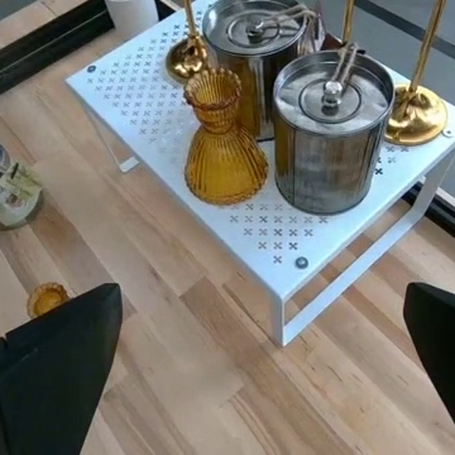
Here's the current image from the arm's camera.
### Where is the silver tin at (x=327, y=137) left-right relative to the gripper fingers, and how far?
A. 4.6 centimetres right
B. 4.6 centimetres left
A.

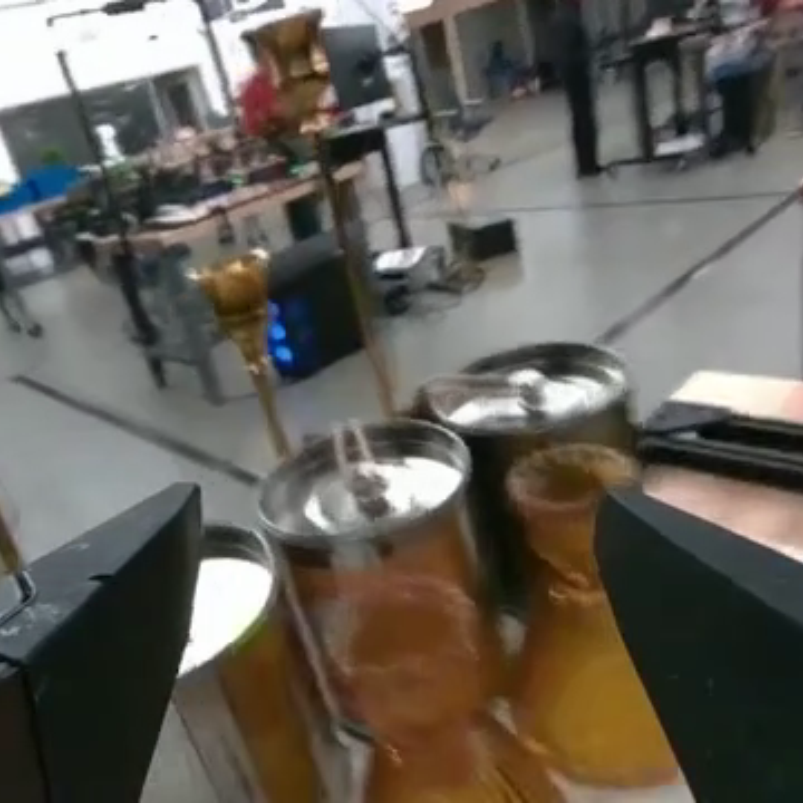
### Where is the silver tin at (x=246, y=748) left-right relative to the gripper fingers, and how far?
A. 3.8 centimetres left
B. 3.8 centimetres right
A.

